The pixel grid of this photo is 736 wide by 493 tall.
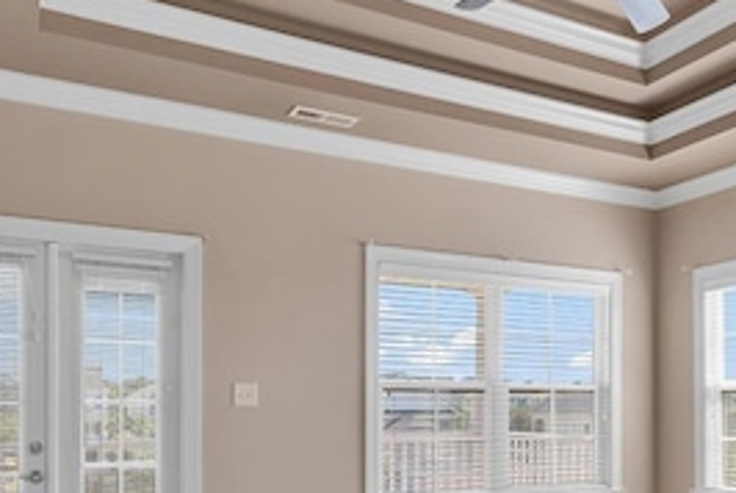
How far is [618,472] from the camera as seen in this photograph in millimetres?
6131

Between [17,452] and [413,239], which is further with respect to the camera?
[413,239]

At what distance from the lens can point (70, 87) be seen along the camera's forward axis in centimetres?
495

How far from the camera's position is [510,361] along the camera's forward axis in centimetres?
595

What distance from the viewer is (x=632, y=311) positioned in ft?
21.0

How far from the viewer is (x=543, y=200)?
20.2ft

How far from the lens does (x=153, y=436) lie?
497 cm

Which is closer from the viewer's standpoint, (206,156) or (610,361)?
(206,156)

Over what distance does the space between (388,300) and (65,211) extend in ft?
6.15

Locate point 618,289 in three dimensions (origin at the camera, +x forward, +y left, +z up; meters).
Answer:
(6.35, -1.82, -0.31)

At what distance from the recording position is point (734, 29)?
4694 mm

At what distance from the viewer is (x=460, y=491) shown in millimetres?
5630

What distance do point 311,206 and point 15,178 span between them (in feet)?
5.09

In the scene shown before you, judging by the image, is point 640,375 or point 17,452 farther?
point 640,375

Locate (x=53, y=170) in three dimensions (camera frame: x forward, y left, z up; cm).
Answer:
(490, 156, 36)

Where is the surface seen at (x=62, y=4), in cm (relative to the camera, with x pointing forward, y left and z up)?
(432, 130, 103)

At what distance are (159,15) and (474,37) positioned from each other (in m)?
1.54

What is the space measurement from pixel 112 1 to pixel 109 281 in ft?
4.71

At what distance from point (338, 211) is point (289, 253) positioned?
0.41 metres

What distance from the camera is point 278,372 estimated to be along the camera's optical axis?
522cm

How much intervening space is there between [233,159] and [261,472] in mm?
1768
